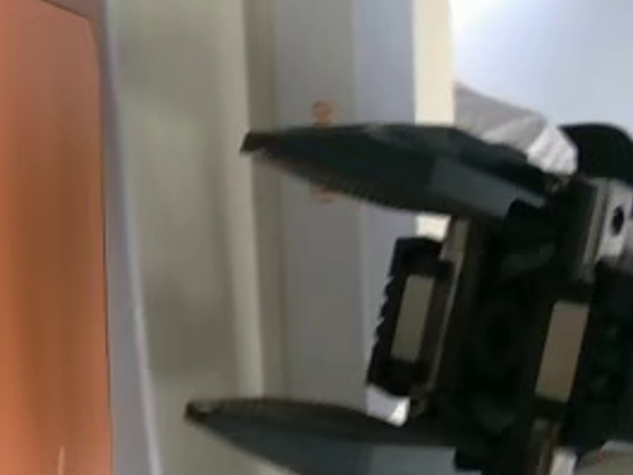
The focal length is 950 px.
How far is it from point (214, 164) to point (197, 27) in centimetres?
3.7

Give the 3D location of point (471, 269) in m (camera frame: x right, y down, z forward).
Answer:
(0.033, 0.007, 0.212)

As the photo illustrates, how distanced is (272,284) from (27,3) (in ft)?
0.754

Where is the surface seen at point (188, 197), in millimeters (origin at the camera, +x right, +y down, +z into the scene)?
(-34, -10, 248)

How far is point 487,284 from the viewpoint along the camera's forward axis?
0.210 m

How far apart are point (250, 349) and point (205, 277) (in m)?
0.045

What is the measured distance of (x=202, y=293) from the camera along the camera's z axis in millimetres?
258

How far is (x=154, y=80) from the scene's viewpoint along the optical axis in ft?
0.749

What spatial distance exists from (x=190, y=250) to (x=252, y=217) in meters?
0.050

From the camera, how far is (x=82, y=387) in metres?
0.110

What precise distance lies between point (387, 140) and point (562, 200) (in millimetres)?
40

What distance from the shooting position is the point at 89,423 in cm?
11.4

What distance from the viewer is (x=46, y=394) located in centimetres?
9.6

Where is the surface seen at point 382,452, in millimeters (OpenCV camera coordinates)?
(13, 43, 188)

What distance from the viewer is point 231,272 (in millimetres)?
279

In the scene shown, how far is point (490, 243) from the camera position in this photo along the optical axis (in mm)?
210

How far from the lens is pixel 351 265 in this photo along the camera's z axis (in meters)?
0.343
